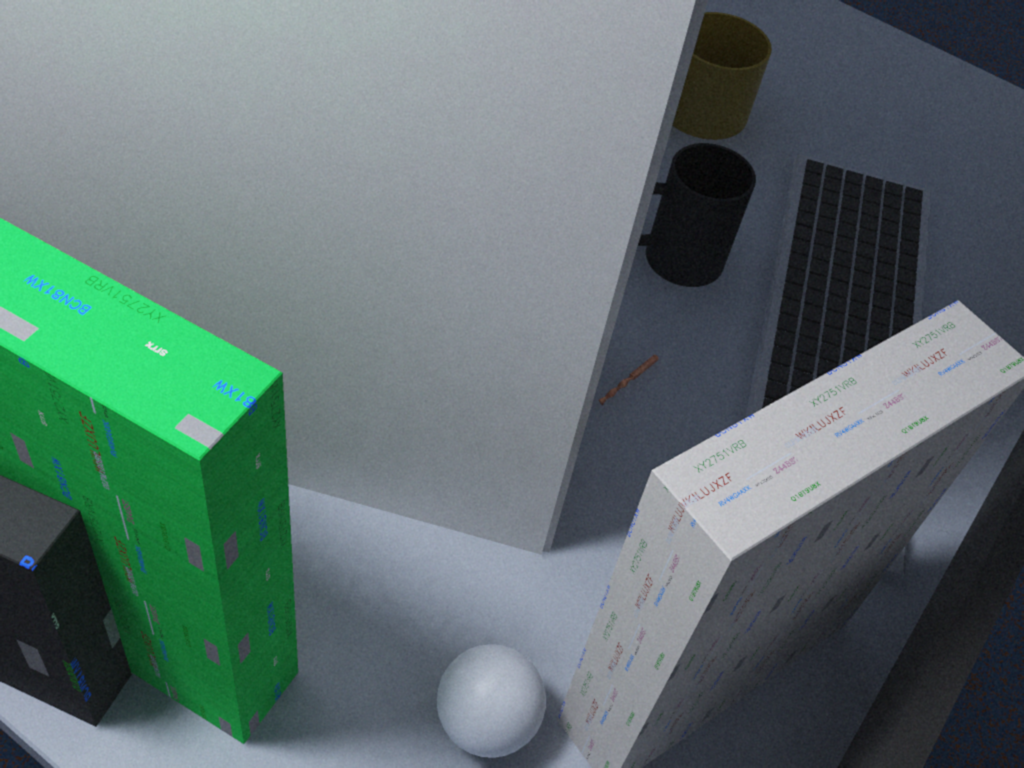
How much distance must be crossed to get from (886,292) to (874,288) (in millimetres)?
10

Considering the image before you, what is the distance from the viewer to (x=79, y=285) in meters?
0.52

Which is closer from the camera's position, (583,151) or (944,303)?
(583,151)

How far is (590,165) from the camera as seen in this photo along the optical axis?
549 millimetres

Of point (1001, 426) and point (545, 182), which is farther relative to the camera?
point (1001, 426)

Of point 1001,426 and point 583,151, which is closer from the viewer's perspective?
point 583,151

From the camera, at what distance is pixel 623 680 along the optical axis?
0.64 metres

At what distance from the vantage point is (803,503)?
20.53 inches

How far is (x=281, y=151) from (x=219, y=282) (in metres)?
0.12

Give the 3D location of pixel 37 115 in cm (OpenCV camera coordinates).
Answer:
(-24.9, -14.1, 61.3)

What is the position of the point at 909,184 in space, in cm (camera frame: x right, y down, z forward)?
(37.5, -18.8, 110.1)

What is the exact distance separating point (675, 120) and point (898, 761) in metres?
0.69

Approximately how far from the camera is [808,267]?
1014 mm

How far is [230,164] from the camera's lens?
606 millimetres

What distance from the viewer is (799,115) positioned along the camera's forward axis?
46.04 inches

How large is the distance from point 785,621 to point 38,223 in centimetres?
49.0

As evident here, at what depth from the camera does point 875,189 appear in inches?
42.79
